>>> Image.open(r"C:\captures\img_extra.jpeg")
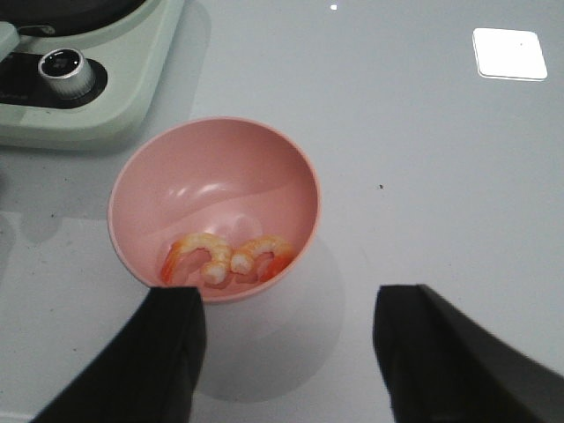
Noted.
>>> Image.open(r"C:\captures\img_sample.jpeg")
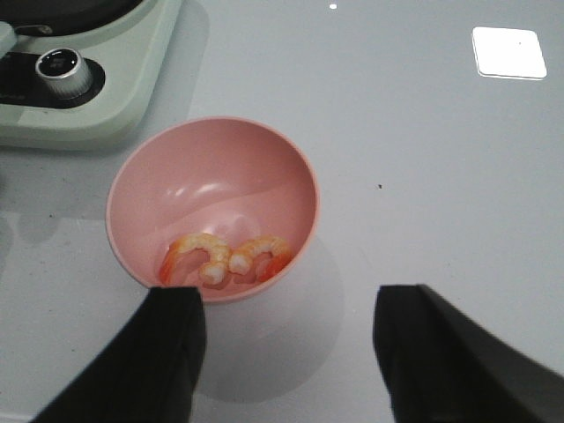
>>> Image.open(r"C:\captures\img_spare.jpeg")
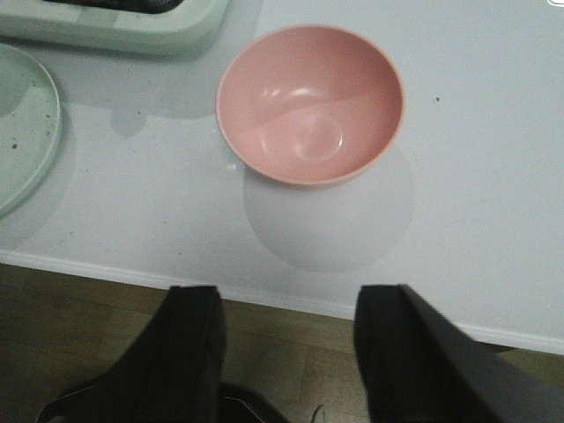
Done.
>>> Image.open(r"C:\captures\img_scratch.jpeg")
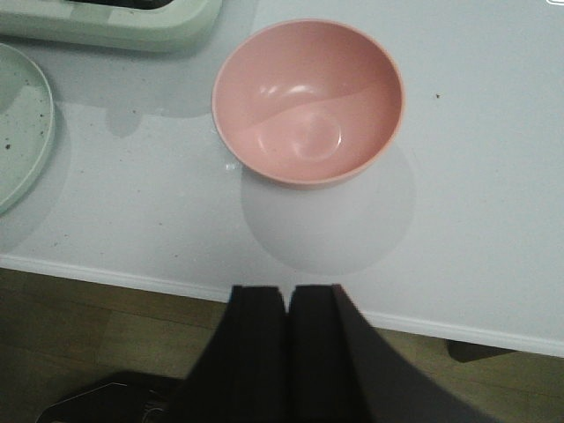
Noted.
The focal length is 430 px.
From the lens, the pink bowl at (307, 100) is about 357 mm away.
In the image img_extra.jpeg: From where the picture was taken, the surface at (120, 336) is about 89 mm away.
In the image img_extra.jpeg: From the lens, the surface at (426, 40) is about 437 mm away.
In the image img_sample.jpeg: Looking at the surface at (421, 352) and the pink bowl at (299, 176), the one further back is the pink bowl at (299, 176).
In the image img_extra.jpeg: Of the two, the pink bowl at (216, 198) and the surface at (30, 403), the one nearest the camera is the surface at (30, 403).
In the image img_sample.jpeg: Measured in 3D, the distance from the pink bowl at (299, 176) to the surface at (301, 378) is 131 mm.
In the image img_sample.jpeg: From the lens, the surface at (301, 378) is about 273 mm away.
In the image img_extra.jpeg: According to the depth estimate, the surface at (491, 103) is 395 mm from the camera.
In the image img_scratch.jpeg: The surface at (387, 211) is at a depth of 327 mm.
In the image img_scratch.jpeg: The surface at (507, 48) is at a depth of 378 mm.
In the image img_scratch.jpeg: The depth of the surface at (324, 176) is 323 mm.
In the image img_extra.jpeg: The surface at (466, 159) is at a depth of 362 mm.
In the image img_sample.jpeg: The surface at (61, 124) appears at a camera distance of 303 mm.
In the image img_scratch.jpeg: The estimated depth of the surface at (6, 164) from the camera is 351 mm.
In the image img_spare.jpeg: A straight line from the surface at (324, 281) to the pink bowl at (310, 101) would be 151 mm long.
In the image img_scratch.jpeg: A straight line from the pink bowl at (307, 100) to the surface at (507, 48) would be 182 mm long.
